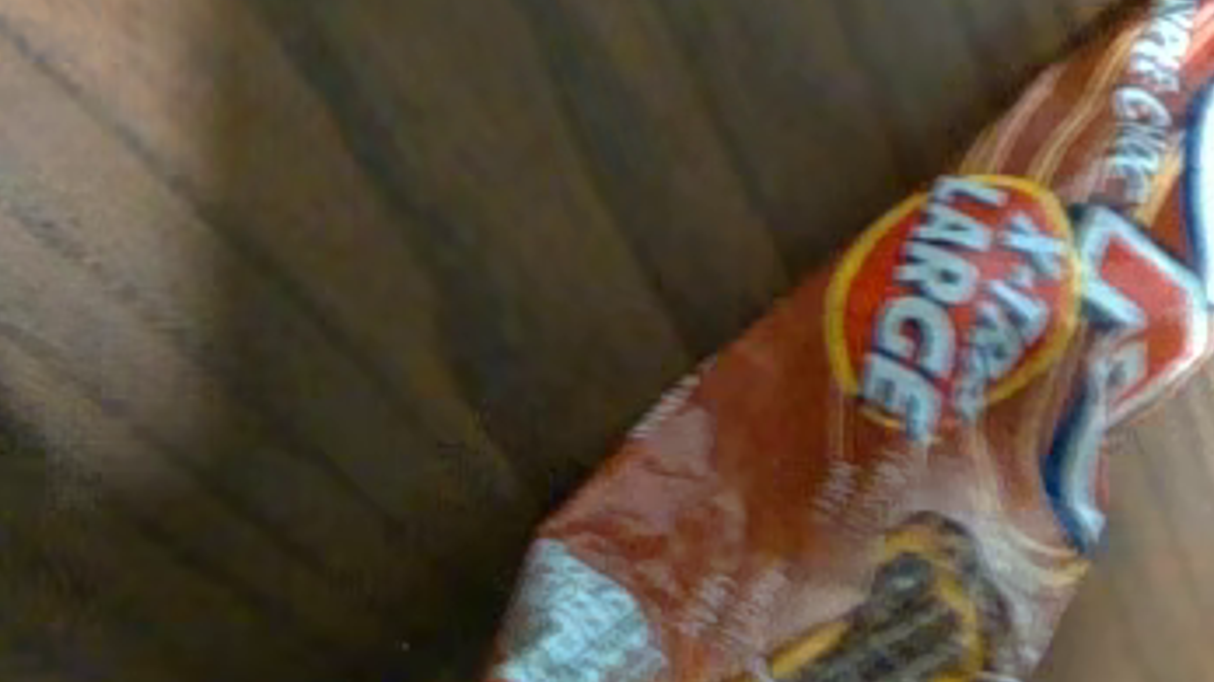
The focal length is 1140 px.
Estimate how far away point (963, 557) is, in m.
0.102
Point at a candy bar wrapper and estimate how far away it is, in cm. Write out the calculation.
Pixel: (998, 428)
Opposite edges: (777, 305), (1075, 586)
Size in the image = sqrt((1075 - 777)^2 + (586 - 305)^2) = 410 px
Real size: about 3.9 cm
Distance = focal length * real size / size in the image = 1140 * 3.9 / 410 = 10.8 cm
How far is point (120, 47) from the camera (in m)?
0.075
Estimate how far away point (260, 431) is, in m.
0.086
